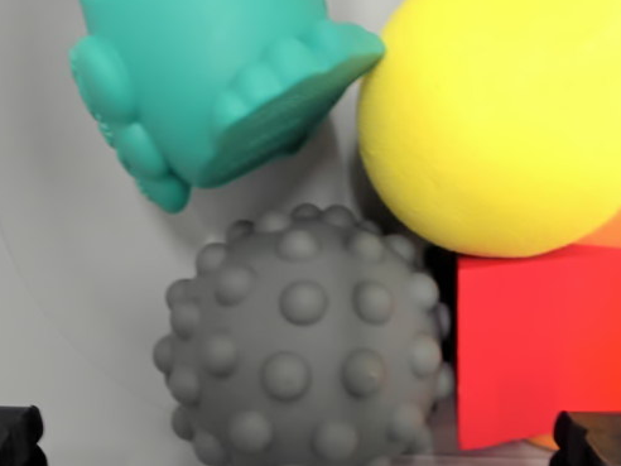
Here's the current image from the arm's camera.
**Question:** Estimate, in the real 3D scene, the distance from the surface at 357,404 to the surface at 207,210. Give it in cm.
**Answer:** 7.2 cm

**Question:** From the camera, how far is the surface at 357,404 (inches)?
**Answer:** 4.7 in

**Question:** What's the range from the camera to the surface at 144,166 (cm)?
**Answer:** 13.1 cm

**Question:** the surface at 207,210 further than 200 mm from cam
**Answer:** No

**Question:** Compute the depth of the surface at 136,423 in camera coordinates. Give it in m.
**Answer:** 0.153 m

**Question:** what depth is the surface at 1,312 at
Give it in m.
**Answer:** 0.145 m

